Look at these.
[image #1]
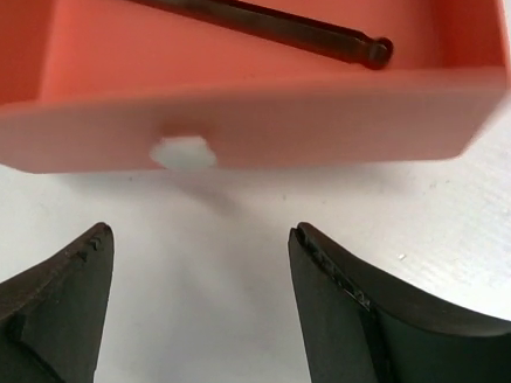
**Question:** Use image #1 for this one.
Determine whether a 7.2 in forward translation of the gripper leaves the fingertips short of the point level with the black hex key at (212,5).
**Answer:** Nope

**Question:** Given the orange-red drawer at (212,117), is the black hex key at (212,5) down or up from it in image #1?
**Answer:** up

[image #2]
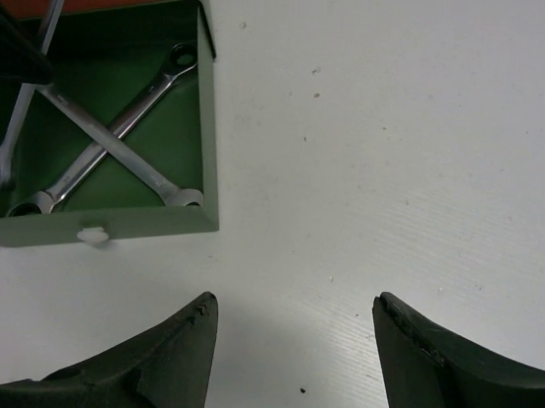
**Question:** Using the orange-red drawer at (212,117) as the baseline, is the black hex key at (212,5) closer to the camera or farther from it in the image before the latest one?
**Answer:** farther

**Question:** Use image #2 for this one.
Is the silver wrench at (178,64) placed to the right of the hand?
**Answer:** Nope

